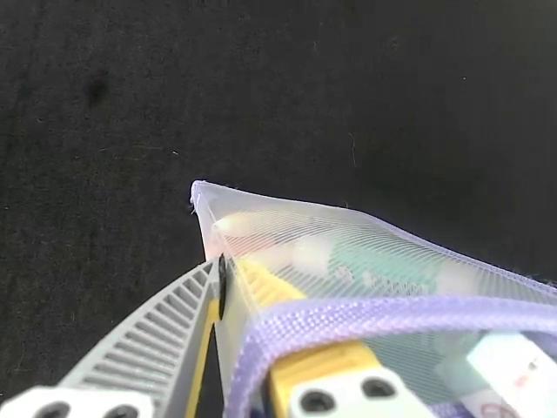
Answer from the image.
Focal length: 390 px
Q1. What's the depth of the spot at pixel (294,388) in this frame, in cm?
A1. About 7.7 cm.

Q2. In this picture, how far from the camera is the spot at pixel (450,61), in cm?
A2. About 31.5 cm.

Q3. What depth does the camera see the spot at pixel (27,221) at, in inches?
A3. About 9.8 in.

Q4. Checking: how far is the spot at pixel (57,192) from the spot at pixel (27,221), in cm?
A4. About 2.5 cm.

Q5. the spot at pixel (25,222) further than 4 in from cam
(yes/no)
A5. Yes.

